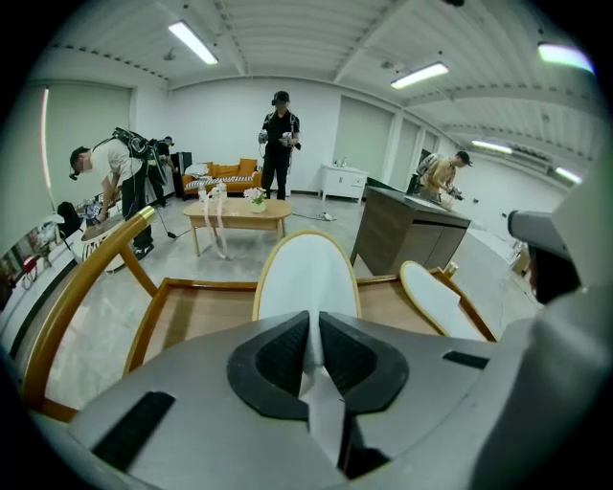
depth check: pixel (313,152) beyond pixel (200,194)? Write 1 for yes and 0 for no.
Answer: 1
Can you see whether pixel (339,134) or pixel (175,262) is farther from the camera? Tell me briefly.
Answer: Farther: pixel (339,134)
What is the distance between the camera and pixel (372,144)? Answer in a sentence.
Answer: It's roughly 3.10 m from the lens.
Report the point-to-point distance between pixel (400,180) and pixel (175,262). Answer in a sentence.
Answer: I'd say 5.13 m.
In this picture, how far from the camera is pixel (401,169)? Tell me briefly.
Answer: Maybe 3.51 m.
camera to pixel (400,180) distance pls
Tell me briefly.
Answer: 3.68 m.
